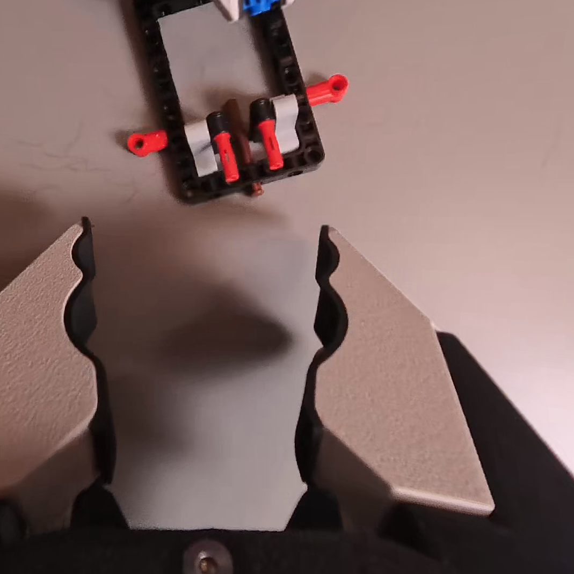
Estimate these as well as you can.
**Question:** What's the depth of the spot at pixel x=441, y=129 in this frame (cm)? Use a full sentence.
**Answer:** Measured from the camera, the spot at pixel x=441, y=129 is 17.8 cm away.

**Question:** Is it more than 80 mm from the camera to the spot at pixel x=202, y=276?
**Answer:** Yes

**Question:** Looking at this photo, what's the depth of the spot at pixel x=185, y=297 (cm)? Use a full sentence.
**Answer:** The spot at pixel x=185, y=297 appears at a camera distance of 16.7 cm.

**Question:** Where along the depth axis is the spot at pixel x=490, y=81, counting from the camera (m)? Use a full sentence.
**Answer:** Measured from the camera, the spot at pixel x=490, y=81 is 0.180 m away.

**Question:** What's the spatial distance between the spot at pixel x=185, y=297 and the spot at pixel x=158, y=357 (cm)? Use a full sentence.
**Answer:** The 3D distance between the spot at pixel x=185, y=297 and the spot at pixel x=158, y=357 comes to 2.6 cm.

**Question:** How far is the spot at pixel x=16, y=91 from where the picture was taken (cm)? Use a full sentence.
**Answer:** In camera coordinates, the spot at pixel x=16, y=91 has a depth of 16.2 cm.

